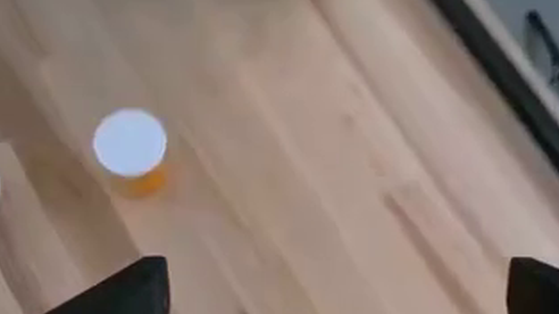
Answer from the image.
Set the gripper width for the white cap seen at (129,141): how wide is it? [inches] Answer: 1.8
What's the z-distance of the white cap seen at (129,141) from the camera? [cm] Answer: 37.1
